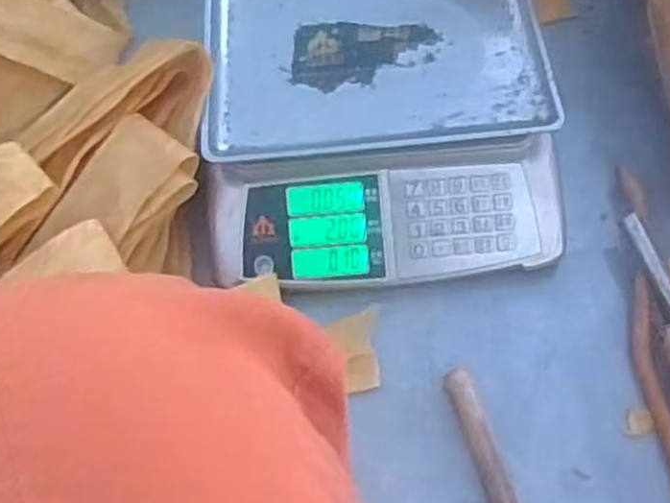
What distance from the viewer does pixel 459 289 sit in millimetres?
748

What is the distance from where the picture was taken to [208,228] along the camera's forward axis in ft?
2.477

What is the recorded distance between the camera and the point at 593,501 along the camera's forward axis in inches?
25.99

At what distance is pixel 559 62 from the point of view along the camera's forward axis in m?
0.862

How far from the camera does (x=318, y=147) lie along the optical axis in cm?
72.4

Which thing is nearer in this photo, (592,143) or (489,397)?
(489,397)

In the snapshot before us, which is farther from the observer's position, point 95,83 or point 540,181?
point 95,83

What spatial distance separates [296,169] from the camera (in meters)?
0.724

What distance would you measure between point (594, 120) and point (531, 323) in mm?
263

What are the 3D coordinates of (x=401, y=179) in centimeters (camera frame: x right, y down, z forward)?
(6.4, -7.0, 72.1)

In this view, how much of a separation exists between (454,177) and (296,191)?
0.501 feet

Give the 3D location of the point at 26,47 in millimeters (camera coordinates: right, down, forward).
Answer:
(-330, -220, 816)

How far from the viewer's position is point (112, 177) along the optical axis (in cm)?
70.8

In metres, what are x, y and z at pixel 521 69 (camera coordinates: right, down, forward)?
(0.186, -0.181, 0.728)

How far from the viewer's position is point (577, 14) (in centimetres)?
87.3

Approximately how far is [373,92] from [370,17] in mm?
99

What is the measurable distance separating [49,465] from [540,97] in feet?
2.006

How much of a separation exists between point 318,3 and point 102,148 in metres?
0.269

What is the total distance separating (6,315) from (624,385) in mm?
594

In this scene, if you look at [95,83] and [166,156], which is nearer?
[166,156]

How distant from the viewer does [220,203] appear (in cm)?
73.3
